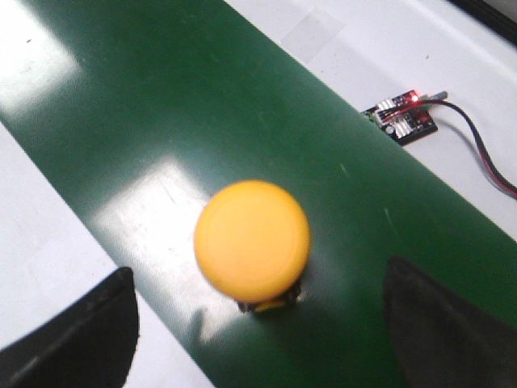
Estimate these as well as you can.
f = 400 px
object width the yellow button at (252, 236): 42 millimetres
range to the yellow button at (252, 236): 137 millimetres
